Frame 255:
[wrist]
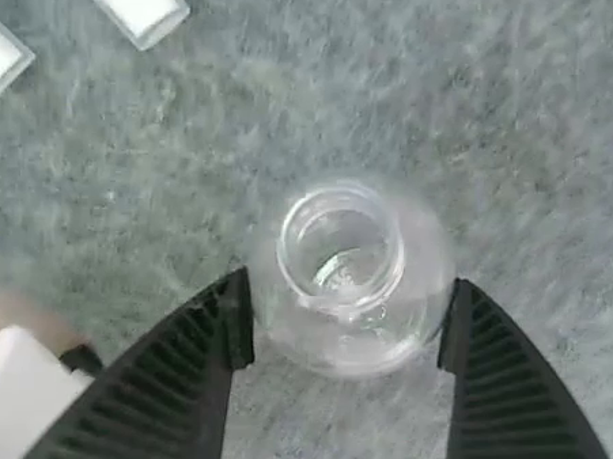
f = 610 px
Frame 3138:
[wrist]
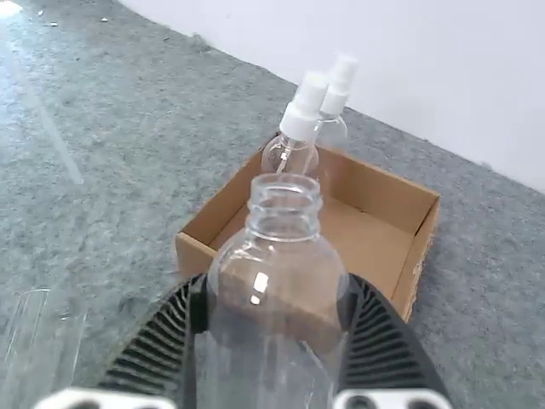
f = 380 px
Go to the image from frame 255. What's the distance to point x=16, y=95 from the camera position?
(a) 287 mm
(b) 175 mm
b

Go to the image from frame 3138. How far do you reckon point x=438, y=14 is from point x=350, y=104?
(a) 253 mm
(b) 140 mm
b

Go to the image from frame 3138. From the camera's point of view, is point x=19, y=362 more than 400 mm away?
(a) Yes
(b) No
b

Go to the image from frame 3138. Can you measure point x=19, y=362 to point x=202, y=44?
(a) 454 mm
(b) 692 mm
a

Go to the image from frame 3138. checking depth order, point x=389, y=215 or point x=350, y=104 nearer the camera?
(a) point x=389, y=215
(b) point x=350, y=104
a

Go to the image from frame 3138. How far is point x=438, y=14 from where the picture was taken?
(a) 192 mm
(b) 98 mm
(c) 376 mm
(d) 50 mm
c

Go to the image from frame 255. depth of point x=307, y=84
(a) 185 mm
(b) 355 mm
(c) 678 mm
a

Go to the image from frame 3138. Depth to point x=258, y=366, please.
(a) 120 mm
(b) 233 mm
a

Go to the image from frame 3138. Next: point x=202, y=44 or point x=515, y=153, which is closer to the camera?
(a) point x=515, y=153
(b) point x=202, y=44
a

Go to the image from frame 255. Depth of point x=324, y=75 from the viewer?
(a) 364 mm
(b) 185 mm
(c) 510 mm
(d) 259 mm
b

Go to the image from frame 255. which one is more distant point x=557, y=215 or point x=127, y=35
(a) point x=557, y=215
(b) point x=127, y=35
a

